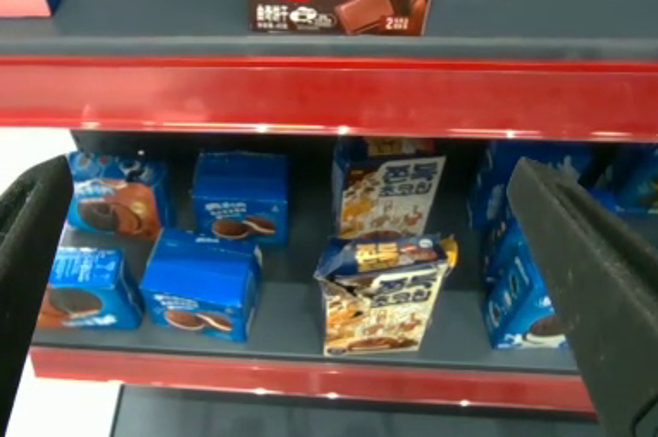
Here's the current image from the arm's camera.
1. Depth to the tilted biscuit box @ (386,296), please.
50.7 cm
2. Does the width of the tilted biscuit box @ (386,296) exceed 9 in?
no
